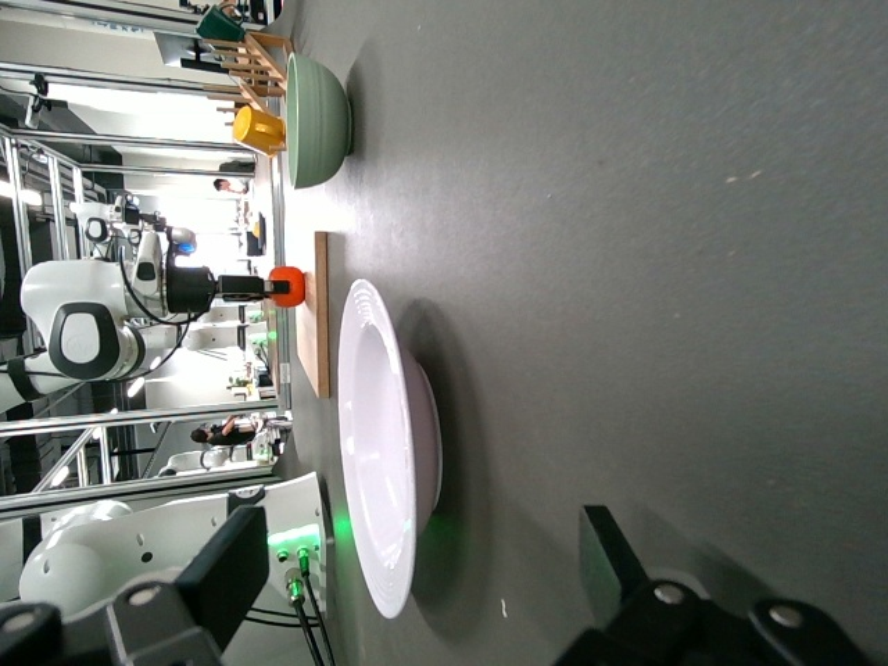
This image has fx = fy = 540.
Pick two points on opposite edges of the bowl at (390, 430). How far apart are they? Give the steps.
Real size: about 17.5 cm
Opposite edges: (384, 303), (398, 613)
Size in the image = sqrt((398 - 384)^2 + (613 - 303)^2) = 310 px
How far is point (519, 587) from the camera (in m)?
0.238
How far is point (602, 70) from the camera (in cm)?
17.2
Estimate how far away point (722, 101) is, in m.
0.130
